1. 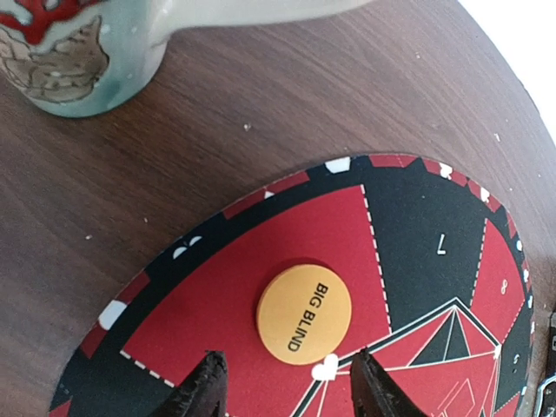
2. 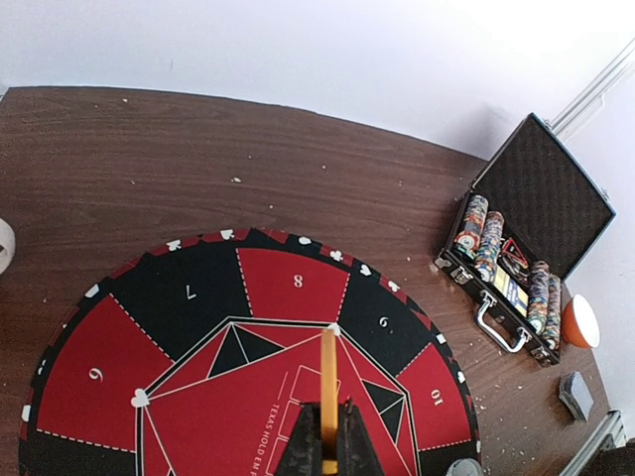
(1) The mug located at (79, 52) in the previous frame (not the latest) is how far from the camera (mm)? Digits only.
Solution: 59
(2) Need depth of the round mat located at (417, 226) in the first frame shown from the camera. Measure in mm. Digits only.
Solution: 168
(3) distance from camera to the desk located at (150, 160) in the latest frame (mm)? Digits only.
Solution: 352
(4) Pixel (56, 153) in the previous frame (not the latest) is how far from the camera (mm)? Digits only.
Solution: 96
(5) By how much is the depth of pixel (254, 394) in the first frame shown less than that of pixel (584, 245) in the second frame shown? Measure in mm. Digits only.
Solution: 435
